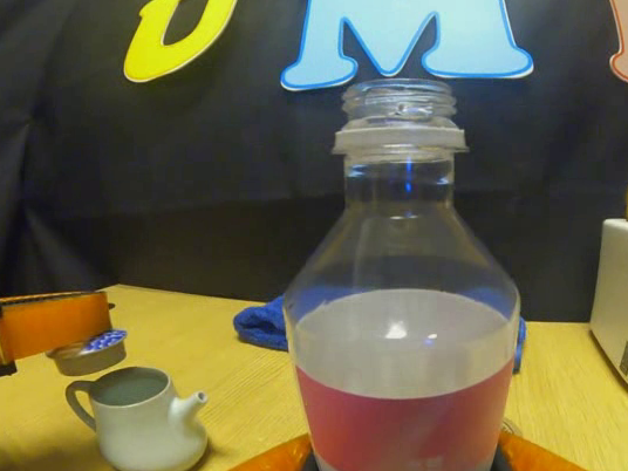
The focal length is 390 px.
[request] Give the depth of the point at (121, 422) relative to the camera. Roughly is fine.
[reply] 167 millimetres
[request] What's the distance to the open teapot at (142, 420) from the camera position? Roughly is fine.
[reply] 171 millimetres
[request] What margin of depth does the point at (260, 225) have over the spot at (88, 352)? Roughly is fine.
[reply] 388 millimetres
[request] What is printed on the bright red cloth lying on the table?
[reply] The cloth on the table is blue, not red, and no print can be made out on it.
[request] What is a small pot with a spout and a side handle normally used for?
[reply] It is normally used for brewing and pouring tea.
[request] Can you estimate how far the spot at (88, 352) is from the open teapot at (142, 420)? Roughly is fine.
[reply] 52 millimetres
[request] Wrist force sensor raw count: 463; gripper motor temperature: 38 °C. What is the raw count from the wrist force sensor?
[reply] The wrist force sensor's raw count is 463.
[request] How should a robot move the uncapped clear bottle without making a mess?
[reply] It should keep the bottle upright and move it slowly, without squeezing it hard.
